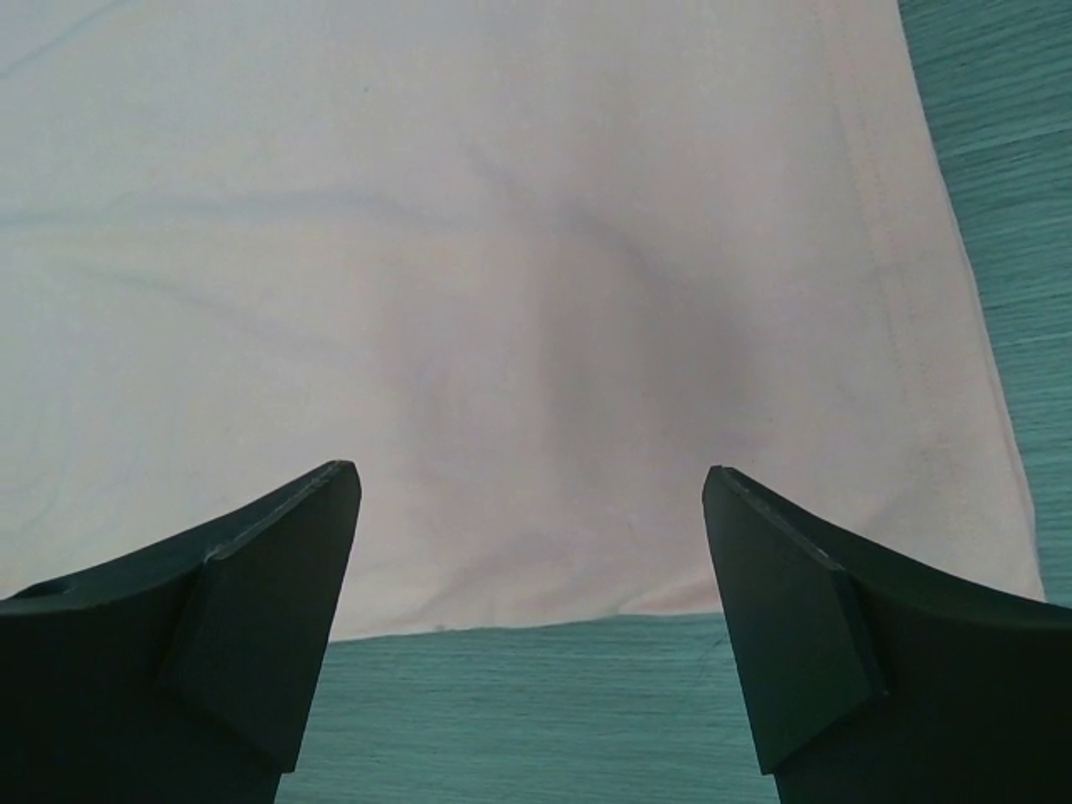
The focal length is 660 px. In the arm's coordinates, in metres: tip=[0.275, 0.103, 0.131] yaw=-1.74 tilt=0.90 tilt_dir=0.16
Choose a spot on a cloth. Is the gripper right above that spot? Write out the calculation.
Cloth: at (533, 258)
Where the gripper would land: (642, 436)
Error right in the image ≈ -0.045 m
Error up in the image ≈ 0.070 m
Image right, in the arm's axes = (cos(yaw), sin(yaw)) = (cos(-1.74), sin(-1.74)) = (-0.168, -0.986)
Image up, in the arm's axes = (-sin(yaw), cos(yaw)) = (0.986, -0.168)
Move = error right · image right + error up · image up = -0.045 · (-0.168, -0.986) + 0.070 · (0.986, -0.168) = (0.077, 0.033) m
Target = tip + move = (0.275, 0.103) + (0.077, 0.033) = (0.352, 0.136) m
Distance to move = √(0.077² + 0.033²) = 0.084 m
Lined up (within 0.02 m)? 0.084 ≥ 0.02, so no
